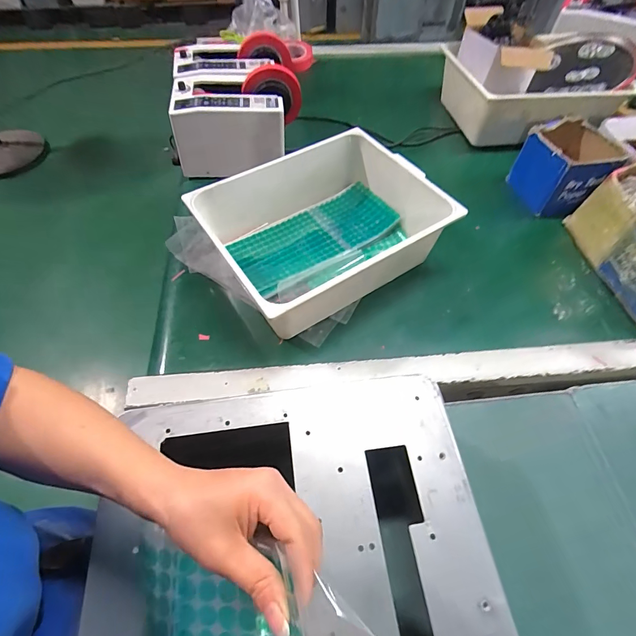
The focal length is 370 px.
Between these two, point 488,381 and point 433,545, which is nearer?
point 433,545

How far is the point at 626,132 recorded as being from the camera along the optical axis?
2.439ft

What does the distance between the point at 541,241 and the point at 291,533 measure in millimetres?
764

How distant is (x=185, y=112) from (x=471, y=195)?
59.0 cm

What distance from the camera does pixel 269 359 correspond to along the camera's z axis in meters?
0.558

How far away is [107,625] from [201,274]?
0.480 meters

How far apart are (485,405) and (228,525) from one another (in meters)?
0.437

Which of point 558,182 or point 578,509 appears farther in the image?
point 558,182

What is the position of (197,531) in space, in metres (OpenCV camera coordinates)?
(-0.068, 0.120, 0.209)

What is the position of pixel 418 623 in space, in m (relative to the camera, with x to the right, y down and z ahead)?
(0.108, 0.330, 0.399)

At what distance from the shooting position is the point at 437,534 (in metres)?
0.333

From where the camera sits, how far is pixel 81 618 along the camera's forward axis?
30.8 cm

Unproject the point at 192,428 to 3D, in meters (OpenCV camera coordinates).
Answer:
(-0.128, 0.112, 0.376)

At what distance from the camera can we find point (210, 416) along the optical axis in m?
0.383

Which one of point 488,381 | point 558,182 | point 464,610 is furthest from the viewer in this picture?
point 558,182

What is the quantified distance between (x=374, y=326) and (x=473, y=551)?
33.7 cm

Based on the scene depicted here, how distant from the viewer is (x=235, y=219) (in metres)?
0.641

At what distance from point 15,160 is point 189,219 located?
207.8cm

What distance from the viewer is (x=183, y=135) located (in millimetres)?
740

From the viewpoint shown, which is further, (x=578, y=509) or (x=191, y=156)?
(x=191, y=156)

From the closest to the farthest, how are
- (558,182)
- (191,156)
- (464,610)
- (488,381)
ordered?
(464,610) → (488,381) → (558,182) → (191,156)

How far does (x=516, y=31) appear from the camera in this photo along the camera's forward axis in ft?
2.773

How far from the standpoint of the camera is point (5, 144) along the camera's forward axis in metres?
1.999
